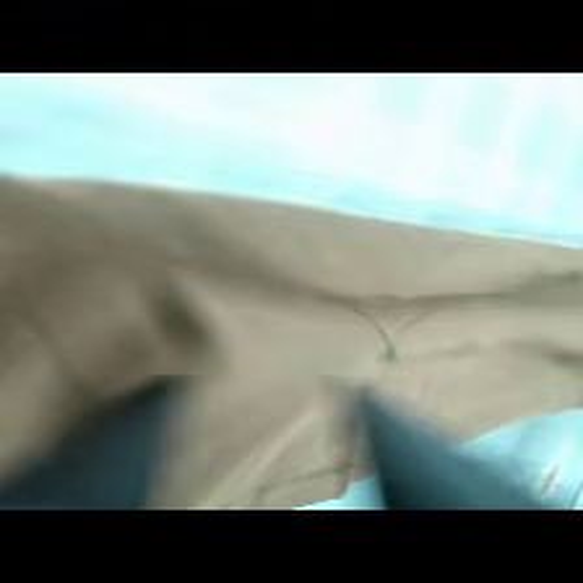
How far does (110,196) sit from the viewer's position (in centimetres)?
21.8

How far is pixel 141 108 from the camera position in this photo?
0.213 meters

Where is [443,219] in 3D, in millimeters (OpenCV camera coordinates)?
(99, -47, 361)

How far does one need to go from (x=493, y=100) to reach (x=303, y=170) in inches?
5.71

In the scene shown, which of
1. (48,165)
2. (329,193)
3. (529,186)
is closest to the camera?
(48,165)

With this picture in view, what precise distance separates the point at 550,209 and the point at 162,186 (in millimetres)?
323

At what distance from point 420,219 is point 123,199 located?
18.3 cm

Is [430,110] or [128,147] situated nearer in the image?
[128,147]

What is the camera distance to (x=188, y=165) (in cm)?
23.4

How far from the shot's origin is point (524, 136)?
1.266 feet

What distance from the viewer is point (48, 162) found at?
0.652ft

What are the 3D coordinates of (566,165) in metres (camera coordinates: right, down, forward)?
(0.206, -0.096, 0.437)

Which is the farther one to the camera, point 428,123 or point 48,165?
point 428,123

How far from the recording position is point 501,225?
1.336 ft

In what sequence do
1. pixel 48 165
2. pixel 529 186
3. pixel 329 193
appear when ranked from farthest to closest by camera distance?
pixel 529 186 > pixel 329 193 > pixel 48 165

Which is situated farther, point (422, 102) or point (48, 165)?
point (422, 102)

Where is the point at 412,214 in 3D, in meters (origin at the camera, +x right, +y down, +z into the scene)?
(0.077, -0.047, 0.339)

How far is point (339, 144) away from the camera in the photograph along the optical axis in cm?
28.3

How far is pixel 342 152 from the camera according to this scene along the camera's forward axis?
11.23 inches

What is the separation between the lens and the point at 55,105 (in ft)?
0.636

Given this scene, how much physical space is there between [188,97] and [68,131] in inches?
1.82
